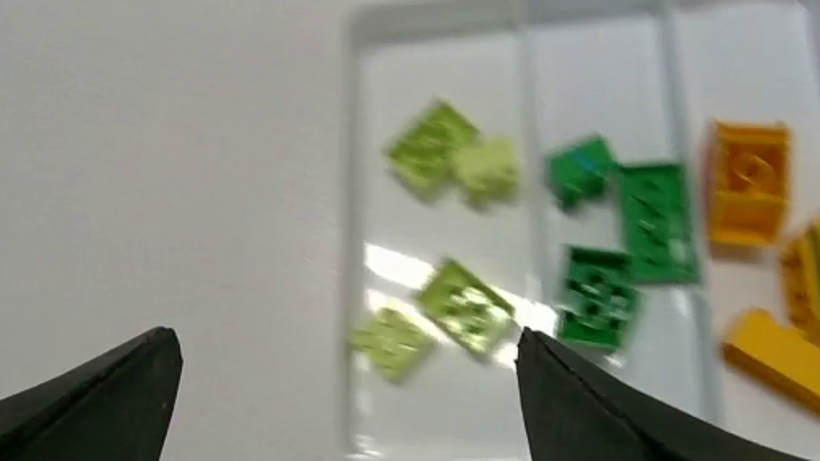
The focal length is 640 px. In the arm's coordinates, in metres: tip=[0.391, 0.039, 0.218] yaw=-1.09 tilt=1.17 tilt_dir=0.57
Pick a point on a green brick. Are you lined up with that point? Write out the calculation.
Green brick: at (460, 304)
Spot straight below the gripper: (442, 407)
Offset right in the image ≈ 0.013 m
Offset up in the image ≈ 0.052 m
Image right, in the arm's axes = (cos(yaw), sin(yaw)) = (cos(-1.09), sin(-1.09)) = (0.462, -0.887)
Image up, in the arm's axes = (-sin(yaw), cos(yaw)) = (0.887, 0.462)
Move = offset right × image right + offset up × image up = 0.013 × (0.462, -0.887) + 0.052 × (0.887, 0.462) = (0.052, 0.012) m
Goal = tip + move = (0.391, 0.039) + (0.052, 0.012) = (0.443, 0.051) m
Length of the move = √(0.052² + 0.012²) = 0.053 m
Lined up (within 0.02 m)? 0.053 ≥ 0.02, so no
